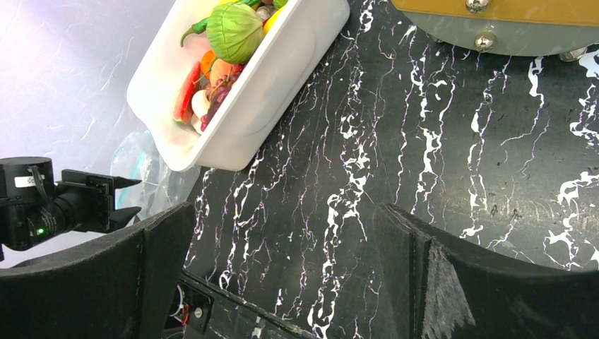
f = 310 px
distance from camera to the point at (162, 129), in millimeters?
577
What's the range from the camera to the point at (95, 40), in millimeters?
719
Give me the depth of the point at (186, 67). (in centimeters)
67.6
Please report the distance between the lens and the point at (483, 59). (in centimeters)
40.5
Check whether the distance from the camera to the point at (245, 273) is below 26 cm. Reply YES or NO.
NO
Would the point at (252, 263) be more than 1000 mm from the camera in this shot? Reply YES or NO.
NO
